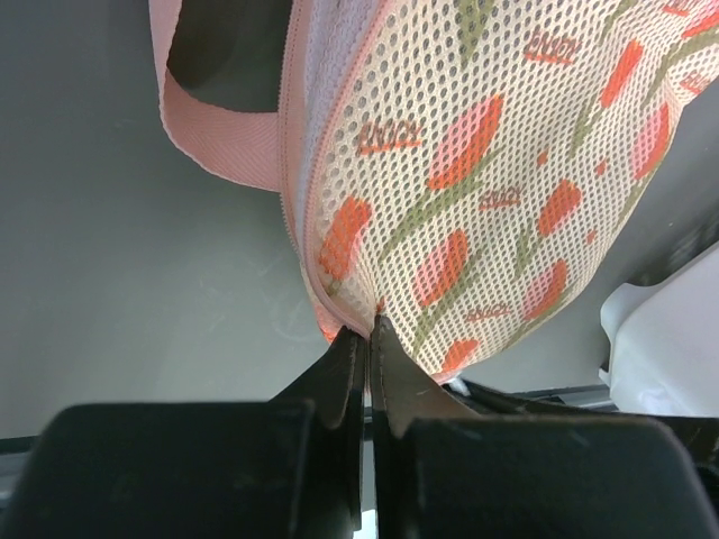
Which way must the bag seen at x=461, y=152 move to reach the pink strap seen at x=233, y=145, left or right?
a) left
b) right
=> a) left
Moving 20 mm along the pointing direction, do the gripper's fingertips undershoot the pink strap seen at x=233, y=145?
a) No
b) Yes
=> b) Yes
